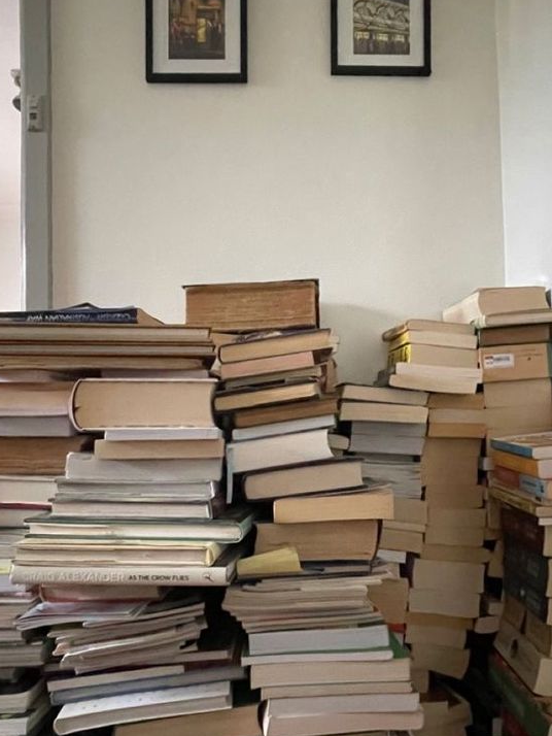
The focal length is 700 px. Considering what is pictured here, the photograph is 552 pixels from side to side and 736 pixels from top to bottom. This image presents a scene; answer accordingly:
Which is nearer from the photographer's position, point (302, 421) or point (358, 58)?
point (302, 421)

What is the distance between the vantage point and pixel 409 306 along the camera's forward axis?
1.59 m

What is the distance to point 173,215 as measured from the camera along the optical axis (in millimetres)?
1616

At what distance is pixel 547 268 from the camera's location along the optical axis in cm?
136

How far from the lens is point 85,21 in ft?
5.44

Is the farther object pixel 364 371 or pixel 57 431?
pixel 364 371

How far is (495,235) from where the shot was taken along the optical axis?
1603mm

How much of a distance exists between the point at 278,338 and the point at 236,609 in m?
0.41

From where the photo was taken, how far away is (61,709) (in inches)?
39.3

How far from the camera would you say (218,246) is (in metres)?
1.61

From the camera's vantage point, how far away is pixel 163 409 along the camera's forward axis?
996mm

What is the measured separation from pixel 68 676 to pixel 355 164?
1.20m

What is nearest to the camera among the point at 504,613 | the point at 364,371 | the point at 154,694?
the point at 154,694

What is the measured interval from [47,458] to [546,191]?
104 cm

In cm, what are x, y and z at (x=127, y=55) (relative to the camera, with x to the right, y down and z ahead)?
(-34, -71, 165)

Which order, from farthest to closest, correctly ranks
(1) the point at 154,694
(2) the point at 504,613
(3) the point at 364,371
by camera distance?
(3) the point at 364,371 > (2) the point at 504,613 > (1) the point at 154,694

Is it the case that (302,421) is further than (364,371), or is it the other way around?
(364,371)

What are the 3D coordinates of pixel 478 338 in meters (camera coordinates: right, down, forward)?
(0.40, -0.06, 1.38)

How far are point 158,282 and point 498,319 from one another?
752mm

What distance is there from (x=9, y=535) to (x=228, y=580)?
0.38 metres

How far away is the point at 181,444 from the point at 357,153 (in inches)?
36.5

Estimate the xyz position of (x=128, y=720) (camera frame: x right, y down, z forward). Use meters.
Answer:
(-0.20, 0.48, 0.92)

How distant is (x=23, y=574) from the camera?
2.94 ft
